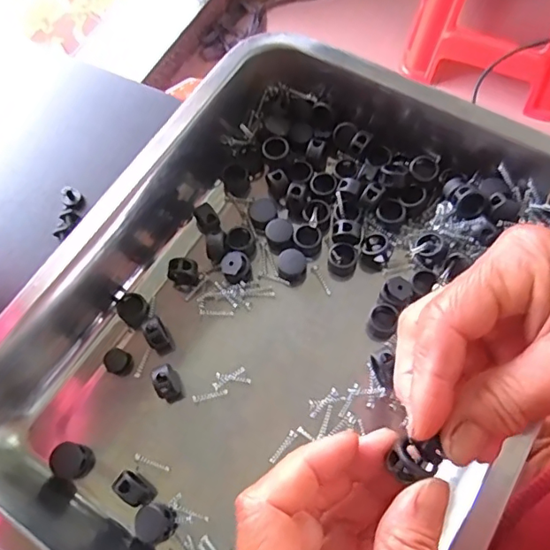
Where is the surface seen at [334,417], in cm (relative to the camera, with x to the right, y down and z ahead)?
(3.1, 7.4, 27.2)

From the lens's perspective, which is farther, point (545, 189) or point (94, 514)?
point (545, 189)

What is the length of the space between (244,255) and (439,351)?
151 millimetres

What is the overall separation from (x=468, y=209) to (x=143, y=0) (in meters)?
1.41

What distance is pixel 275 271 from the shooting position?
30.7cm

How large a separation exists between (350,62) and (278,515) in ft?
0.84

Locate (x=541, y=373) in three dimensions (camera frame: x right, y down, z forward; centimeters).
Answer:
(8.8, 3.3, 17.3)

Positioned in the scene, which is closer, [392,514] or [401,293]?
[392,514]

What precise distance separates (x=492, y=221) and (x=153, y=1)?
1.41m

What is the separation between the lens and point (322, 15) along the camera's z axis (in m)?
1.63

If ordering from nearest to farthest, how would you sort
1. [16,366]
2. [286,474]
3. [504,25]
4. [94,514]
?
[286,474] < [94,514] < [16,366] < [504,25]

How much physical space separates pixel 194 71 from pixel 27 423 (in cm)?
128.7

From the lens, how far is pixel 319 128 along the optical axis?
13.17 inches

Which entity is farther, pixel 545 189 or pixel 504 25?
pixel 504 25

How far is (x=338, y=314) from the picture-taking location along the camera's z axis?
0.968 feet

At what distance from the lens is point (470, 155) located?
1.017 ft

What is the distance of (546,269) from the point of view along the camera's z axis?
0.571 feet

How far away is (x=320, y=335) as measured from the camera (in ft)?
0.96

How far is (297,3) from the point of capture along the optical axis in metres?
1.57

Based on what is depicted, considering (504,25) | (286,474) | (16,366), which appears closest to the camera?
(286,474)

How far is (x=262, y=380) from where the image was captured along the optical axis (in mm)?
284

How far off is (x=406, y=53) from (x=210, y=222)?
1.21 metres

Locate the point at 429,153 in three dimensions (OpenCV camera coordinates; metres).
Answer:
(0.095, -0.075, 0.322)
